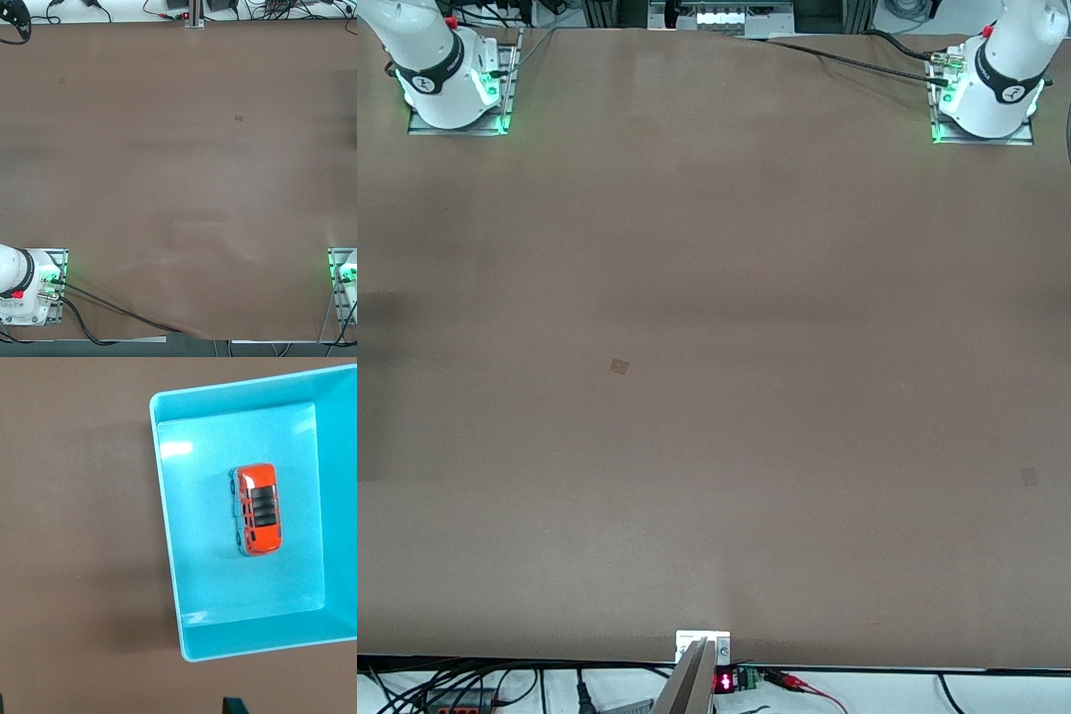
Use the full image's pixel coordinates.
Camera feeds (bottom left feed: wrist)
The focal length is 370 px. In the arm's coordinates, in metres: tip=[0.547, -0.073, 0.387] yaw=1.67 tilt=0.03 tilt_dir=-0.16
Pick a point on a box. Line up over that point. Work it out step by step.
Box: at (264, 636)
Spot straight below the gripper: (133, 572)
Error right in the picture ≈ 0.179 m
Error up in the picture ≈ -0.082 m
Picture right, in the arm's axes = (cos(yaw), sin(yaw)) = (cos(1.67), sin(1.67)) = (-0.099, 0.995)
Picture up, in the arm's axes = (-sin(yaw), cos(yaw)) = (-0.995, -0.099)
Move = error right · picture right + error up · picture up = 0.179 · (-0.099, 0.995) + (-0.082) · (-0.995, -0.099) = (0.064, 0.186) m
Target = tip + move = (0.547, -0.073) + (0.064, 0.186) = (0.611, 0.113) m
Distance to move = √(0.064² + 0.186²) = 0.197 m
Lined up before moving (within 0.02 m)? 0.197 ≥ 0.02, so no
